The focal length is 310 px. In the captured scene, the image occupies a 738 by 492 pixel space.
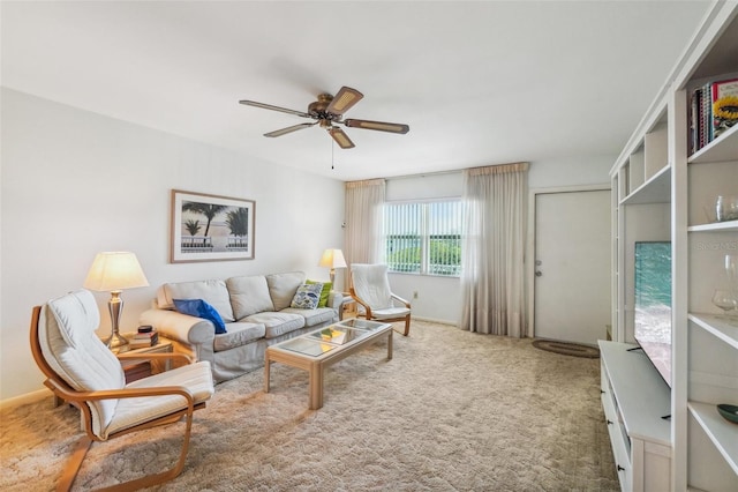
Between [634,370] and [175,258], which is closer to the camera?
[634,370]

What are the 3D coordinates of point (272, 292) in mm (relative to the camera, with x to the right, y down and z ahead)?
(-1244, 603, 4043)

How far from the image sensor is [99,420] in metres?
1.55

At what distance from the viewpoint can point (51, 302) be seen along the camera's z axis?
1579 millimetres

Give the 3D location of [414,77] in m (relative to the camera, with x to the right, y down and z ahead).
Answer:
(0.32, -1.18, 2.20)

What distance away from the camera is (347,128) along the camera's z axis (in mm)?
3164

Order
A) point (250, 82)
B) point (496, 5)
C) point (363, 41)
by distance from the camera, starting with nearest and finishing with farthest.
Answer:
point (496, 5) → point (363, 41) → point (250, 82)

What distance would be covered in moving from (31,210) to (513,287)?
5131 millimetres

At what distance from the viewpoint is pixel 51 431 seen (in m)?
2.09

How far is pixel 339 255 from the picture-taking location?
502cm

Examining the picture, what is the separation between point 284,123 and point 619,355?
133 inches

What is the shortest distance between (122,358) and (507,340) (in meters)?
4.13

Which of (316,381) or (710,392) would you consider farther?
(316,381)

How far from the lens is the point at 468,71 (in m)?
2.10

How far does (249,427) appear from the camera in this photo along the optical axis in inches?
84.4

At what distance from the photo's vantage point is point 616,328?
2914 mm

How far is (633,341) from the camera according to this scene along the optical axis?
99.0 inches

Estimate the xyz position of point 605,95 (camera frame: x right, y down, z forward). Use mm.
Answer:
(1835, -1165, 2424)

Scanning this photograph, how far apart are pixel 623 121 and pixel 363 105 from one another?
2.43m

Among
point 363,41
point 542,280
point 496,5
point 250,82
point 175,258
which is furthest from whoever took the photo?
point 542,280

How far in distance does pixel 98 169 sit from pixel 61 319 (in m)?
1.91

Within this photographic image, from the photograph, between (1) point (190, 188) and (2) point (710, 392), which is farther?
(1) point (190, 188)

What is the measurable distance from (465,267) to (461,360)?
163cm
